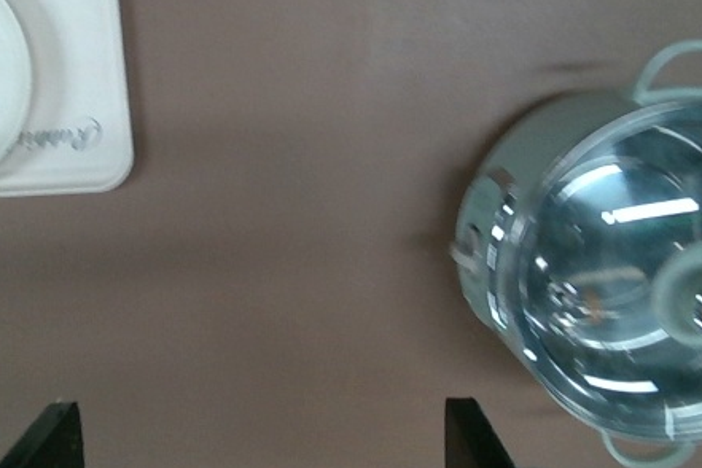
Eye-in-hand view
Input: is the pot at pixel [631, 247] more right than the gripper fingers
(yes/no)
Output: yes
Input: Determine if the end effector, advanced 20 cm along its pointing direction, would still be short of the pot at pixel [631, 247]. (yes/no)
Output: yes
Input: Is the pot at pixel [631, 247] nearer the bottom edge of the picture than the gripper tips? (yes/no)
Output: no
